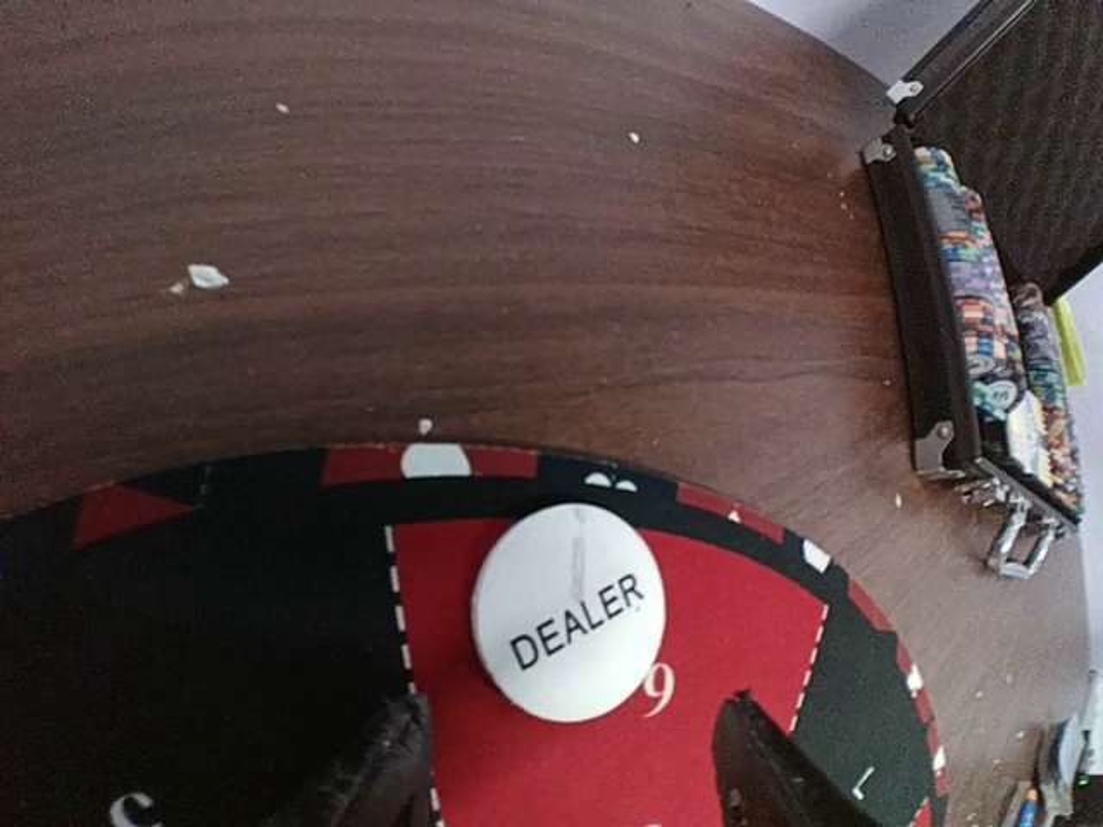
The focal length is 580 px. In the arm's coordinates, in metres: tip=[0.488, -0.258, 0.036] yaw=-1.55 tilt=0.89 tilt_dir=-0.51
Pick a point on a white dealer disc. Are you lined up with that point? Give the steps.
White dealer disc: at (569, 603)
Where the gripper would land if it went straight down: (523, 710)
Error right in the image ≈ 0.010 m
Error up in the image ≈ 0.022 m
Image right, in the arm's axes = (cos(yaw), sin(yaw)) = (cos(-1.55), sin(-1.55)) = (0.021, -1.000)
Image up, in the arm's axes = (-sin(yaw), cos(yaw)) = (1.000, 0.021)
Move = error right × image right + error up × image up = 0.010 × (0.021, -1.000) + 0.022 × (1.000, 0.021) = (0.022, -0.010) m
Goal = tip + move = (0.488, -0.258) + (0.022, -0.010) = (0.510, -0.268) m
Length of the move = √(0.022² + (-0.010)²) = 0.024 m
Lined up (within 0.02 m)? 0.024 ≥ 0.02, so no
